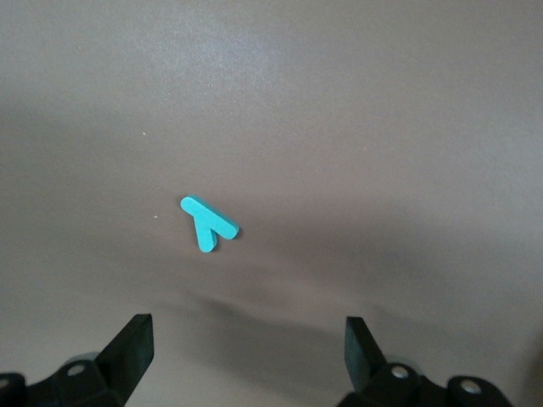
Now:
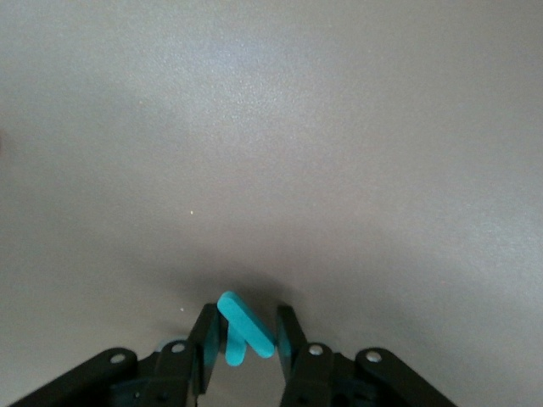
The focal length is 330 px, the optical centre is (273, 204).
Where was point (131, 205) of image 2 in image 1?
[94, 138]
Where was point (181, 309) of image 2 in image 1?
[155, 217]
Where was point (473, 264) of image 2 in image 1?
[387, 128]
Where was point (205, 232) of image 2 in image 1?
[159, 148]
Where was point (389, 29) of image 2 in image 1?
out of view
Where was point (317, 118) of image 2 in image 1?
[228, 28]
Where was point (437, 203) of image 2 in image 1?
[346, 80]
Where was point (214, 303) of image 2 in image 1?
[179, 205]
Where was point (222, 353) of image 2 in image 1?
[195, 244]
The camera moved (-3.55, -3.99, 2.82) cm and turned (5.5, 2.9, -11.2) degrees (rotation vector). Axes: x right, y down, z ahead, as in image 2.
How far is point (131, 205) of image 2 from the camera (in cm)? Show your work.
Same point in image 1: (94, 138)
Lens distortion: small
With the camera's turn undone = (94, 138) rotated by (-5.5, -2.9, 11.2) degrees = (89, 134)
Parallax in y = 134 - 205 = -71 px
Pixels from centre = 134 - 204 = -70 px
Depth = (focal length * move down - pixels from centre * move ahead) / parallax = (330 * (-3.99) - (-70) * 2.82) / (-71) = (-1316.7 - (-197.4)) / (-71) = -1119.3 / (-71) = 15.8 cm
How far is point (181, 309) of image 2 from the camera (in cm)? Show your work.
Same point in image 1: (155, 217)
Lens distortion: small
With the camera's turn undone = (155, 217) rotated by (-5.5, -2.9, 11.2) degrees = (132, 224)
Parallax in y = 224 - 309 = -85 px
Pixels from centre = 224 - 204 = 20 px
Depth = (focal length * move down - pixels from centre * move ahead) / parallax = (330 * (-3.99) - 20 * 2.82) / (-85) = (-1316.7 - 56.4) / (-85) = -1373.1 / (-85) = 16.2 cm
